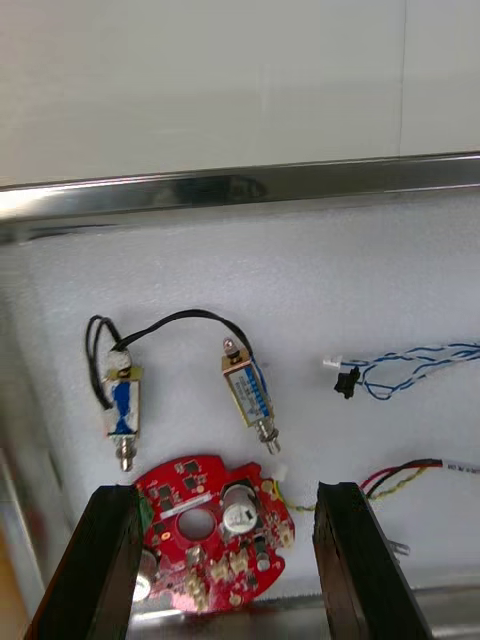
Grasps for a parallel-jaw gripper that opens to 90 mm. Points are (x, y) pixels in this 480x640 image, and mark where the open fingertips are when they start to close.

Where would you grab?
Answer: [[80, 415], [166, 401]]

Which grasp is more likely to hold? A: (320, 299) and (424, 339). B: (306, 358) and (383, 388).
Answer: B

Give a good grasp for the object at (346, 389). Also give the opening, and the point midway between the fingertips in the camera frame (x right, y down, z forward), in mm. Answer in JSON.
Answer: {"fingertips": [[316, 362], [368, 390]], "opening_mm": 31, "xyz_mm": [54, 31, 186]}

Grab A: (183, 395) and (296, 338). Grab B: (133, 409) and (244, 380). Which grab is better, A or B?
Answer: A

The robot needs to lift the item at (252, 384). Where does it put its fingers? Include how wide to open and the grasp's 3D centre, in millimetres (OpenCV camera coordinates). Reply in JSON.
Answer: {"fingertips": [[217, 413], [289, 385]], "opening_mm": 37, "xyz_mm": [11, 42, 185]}

